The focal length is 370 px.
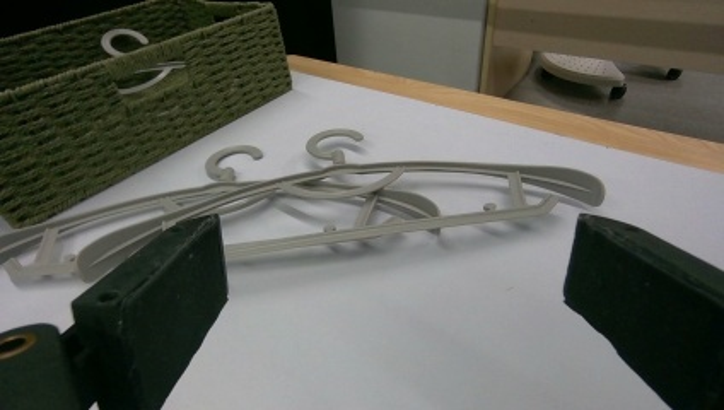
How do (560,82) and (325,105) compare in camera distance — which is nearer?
(325,105)

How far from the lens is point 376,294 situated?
274 millimetres

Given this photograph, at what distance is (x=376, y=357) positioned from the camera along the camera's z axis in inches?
9.36

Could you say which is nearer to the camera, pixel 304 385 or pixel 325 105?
pixel 304 385

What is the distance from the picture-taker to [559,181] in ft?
1.052

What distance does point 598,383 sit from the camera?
8.37 inches

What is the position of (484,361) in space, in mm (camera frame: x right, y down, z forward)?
(76, 97, 229)

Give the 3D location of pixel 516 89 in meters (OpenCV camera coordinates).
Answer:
(0.749, -0.555, 1.786)

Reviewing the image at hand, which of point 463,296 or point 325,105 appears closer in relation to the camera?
point 463,296

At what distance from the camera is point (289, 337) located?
25.5cm

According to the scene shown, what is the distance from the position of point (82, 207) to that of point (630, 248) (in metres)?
0.475

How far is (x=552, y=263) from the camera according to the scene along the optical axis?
0.917 ft

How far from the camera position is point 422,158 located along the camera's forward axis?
39.9cm

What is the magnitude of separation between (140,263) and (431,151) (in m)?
0.366

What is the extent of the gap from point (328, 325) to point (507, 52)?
1646 millimetres

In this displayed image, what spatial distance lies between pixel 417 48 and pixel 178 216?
1.456m

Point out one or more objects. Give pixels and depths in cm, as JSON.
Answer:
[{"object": "basket", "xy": [105, 120], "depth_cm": 39.2}]

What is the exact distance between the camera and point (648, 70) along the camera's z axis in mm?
1775
